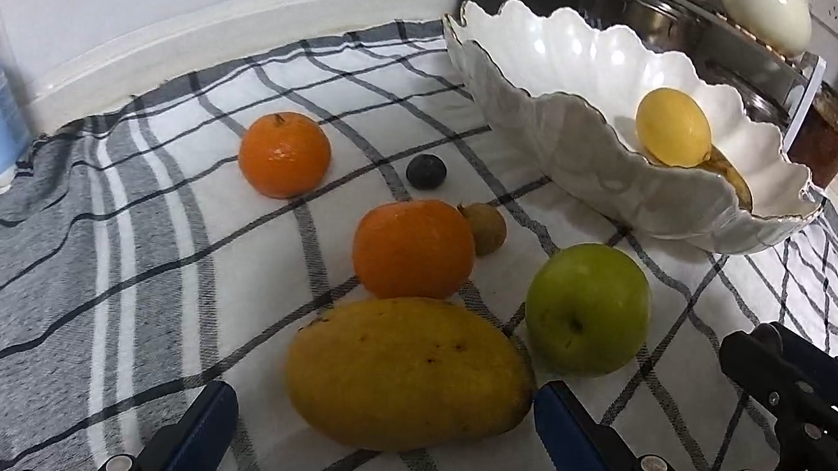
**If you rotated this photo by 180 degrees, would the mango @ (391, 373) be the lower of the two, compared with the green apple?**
No.

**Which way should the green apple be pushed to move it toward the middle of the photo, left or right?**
Left.

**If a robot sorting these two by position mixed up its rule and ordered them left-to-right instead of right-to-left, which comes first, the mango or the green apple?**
The mango.

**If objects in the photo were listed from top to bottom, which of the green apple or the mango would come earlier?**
The green apple.

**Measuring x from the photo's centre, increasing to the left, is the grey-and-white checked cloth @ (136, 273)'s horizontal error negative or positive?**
Positive.

